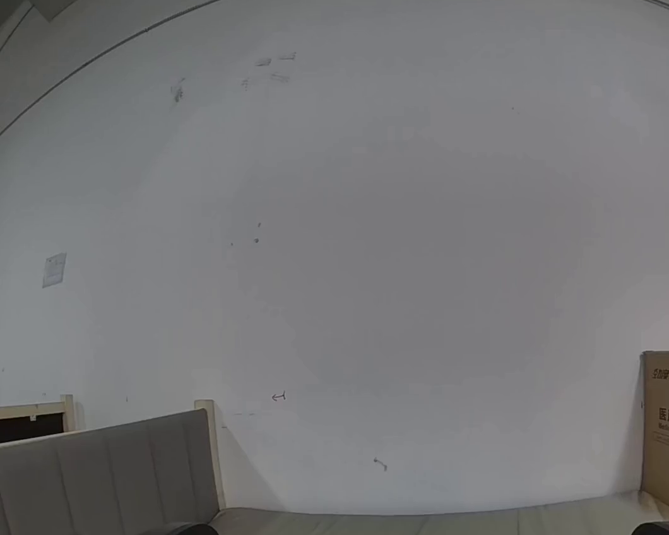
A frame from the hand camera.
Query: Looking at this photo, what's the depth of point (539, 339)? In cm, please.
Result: around 97.7cm
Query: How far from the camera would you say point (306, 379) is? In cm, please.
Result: around 113.6cm
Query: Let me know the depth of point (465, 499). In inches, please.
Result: around 35.4in
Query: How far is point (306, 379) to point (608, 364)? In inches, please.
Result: around 39.9in
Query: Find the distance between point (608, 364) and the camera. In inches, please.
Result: around 35.1in
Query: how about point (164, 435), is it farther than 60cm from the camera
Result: yes
